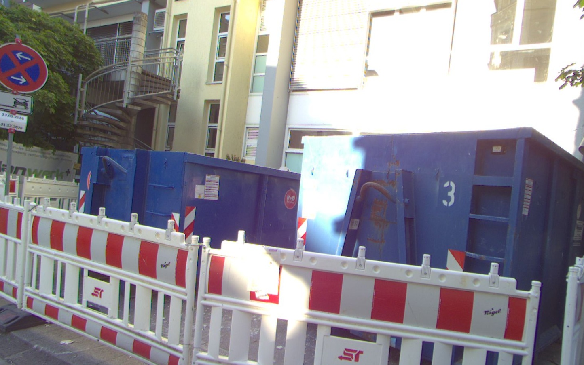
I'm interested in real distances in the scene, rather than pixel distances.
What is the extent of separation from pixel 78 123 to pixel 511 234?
1065 centimetres

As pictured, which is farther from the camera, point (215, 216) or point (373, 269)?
point (215, 216)

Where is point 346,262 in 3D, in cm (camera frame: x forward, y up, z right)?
(388, -76, 54)

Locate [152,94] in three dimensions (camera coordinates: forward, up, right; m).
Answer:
(10.81, 2.19, -3.63)

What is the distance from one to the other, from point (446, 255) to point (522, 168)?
88 cm

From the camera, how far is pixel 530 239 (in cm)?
332

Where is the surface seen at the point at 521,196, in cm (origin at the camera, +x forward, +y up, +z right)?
(289, -10, 172)

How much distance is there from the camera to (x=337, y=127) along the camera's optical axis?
11441 millimetres

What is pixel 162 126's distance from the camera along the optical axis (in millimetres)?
14150

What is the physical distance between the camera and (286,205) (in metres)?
5.99

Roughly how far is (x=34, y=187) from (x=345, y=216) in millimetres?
8590

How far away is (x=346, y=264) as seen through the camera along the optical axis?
3.90 meters

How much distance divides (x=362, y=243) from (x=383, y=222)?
32 centimetres

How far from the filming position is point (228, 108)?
12584 mm

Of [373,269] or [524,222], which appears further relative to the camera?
[373,269]

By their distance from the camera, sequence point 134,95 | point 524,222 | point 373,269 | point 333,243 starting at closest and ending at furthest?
point 524,222, point 373,269, point 333,243, point 134,95

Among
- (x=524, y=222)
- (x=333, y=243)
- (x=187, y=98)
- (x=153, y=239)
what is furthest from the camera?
(x=187, y=98)

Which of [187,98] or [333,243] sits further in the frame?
[187,98]

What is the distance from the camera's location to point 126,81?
10.3m

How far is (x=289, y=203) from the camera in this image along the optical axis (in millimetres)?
6026

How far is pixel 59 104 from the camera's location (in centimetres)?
1035

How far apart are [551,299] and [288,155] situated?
9183mm

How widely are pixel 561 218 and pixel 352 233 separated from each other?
7.35ft
